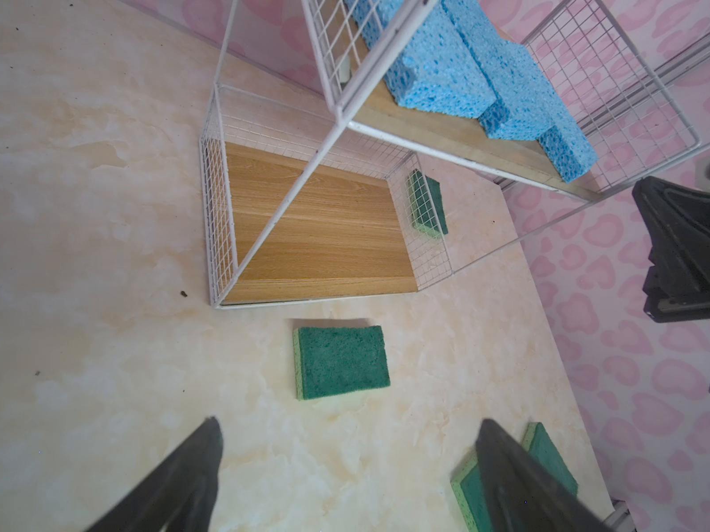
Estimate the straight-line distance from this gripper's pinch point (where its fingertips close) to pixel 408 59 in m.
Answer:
0.143

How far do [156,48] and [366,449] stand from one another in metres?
0.515

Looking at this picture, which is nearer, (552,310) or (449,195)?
(449,195)

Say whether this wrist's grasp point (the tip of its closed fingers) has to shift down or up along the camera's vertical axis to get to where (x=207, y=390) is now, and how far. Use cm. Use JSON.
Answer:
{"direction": "down", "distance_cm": 5.5}

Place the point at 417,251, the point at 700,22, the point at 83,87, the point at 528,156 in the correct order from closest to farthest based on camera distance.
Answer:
1. the point at 528,156
2. the point at 83,87
3. the point at 417,251
4. the point at 700,22

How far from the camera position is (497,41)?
217 millimetres

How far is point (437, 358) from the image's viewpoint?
451 millimetres

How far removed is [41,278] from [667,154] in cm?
101.0

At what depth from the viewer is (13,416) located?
19.7cm

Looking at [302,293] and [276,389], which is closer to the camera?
[276,389]

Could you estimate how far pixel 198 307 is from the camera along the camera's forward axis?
0.287 meters

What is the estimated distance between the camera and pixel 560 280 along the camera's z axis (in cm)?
73.9

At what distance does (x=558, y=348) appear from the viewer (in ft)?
2.386

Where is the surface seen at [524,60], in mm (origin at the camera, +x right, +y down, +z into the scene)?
(136, -155, 241)

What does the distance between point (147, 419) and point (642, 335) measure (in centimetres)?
84.2

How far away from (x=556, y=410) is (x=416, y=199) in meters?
0.475

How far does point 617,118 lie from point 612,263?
31.1cm

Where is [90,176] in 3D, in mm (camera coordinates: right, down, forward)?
(-246, -79, 272)

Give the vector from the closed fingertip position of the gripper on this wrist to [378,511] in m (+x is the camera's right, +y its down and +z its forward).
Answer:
(0.026, 0.194, 0.223)

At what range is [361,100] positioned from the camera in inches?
4.35

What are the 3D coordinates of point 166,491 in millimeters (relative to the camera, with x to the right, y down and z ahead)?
(-42, 47, 65)

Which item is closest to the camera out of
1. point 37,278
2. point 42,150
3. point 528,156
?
point 528,156

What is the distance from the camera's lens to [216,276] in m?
0.296

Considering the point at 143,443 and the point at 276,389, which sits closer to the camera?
the point at 143,443

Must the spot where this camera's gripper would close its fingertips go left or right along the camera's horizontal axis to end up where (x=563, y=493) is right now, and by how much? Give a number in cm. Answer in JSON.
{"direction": "right", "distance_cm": 4.8}

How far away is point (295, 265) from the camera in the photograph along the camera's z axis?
352 millimetres

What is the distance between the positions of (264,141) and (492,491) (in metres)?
0.417
